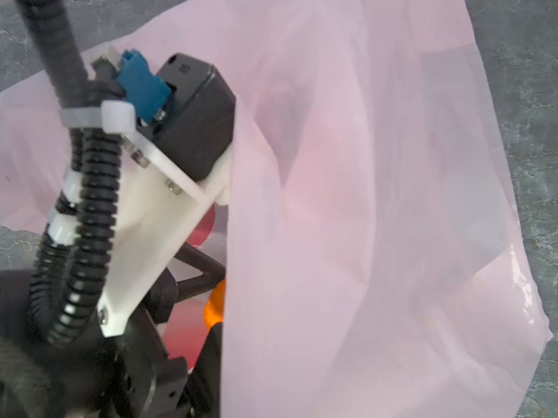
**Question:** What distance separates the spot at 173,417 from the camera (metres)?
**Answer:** 0.111 metres.

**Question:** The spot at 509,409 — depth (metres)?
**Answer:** Somewhere near 0.284 metres.

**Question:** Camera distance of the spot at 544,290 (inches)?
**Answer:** The depth is 11.6 inches.

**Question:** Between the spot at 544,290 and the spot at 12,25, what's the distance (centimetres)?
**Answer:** Straight line: 51.5 centimetres.

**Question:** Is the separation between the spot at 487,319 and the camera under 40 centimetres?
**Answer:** yes

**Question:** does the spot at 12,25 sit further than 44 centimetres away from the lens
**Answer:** no

